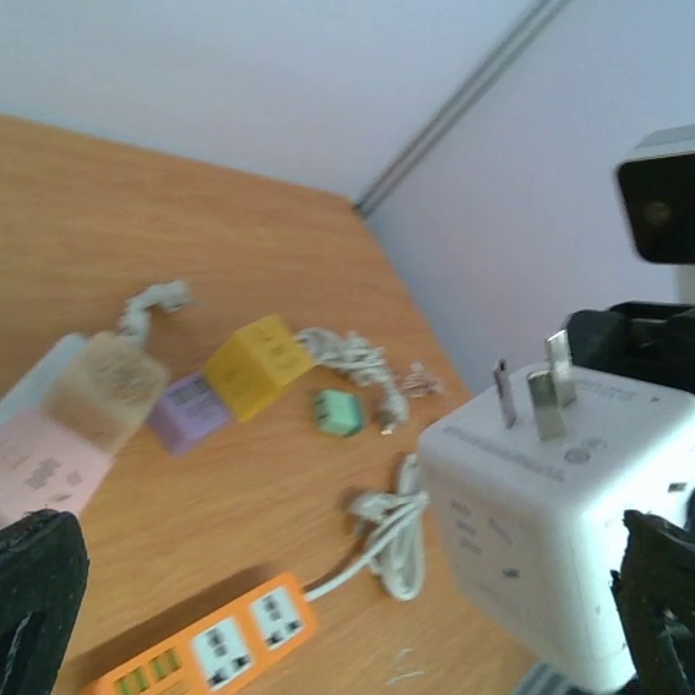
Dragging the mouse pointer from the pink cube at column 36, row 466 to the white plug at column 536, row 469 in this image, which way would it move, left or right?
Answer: right
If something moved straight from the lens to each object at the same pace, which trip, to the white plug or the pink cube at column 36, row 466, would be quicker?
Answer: the white plug
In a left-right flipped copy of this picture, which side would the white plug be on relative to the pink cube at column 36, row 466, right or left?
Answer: left
